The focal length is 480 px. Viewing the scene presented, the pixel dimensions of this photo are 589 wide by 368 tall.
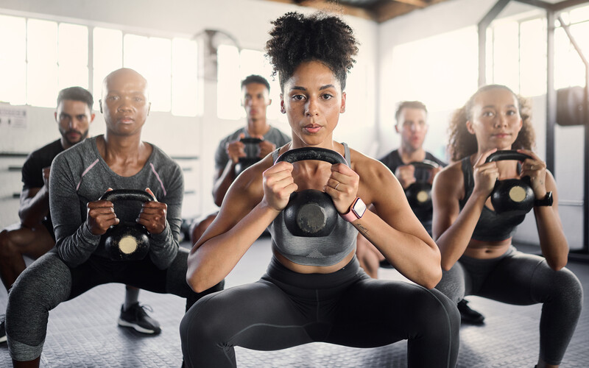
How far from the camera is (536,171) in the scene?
1.80m

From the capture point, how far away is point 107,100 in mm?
2012

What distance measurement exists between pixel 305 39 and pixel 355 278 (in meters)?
0.79

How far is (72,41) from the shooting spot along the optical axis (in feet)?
19.8

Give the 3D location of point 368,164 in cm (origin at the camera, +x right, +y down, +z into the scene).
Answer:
(24, -6, 154)

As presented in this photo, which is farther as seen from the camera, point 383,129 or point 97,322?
point 383,129

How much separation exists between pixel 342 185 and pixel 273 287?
0.44m

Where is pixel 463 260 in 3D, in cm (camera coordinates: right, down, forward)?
(74, 34, 210)

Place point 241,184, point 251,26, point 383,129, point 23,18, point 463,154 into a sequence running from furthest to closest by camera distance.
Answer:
point 383,129 → point 251,26 → point 23,18 → point 463,154 → point 241,184

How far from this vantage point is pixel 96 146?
2.05m

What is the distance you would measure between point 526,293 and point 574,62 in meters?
4.54

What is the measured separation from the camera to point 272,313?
138 centimetres

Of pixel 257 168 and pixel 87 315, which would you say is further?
pixel 87 315

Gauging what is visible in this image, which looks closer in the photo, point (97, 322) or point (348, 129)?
point (97, 322)

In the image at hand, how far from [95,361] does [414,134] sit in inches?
95.8

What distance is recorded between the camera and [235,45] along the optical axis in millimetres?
7141

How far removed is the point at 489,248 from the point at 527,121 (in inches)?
27.8

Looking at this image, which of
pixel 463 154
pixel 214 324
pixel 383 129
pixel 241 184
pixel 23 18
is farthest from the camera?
pixel 383 129

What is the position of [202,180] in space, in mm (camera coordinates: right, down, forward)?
(-1318, -48, 6891)

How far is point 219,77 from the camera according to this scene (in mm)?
7055

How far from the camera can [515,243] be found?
19.4ft

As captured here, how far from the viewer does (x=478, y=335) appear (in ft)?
8.13

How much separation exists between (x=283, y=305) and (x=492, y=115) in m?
1.31
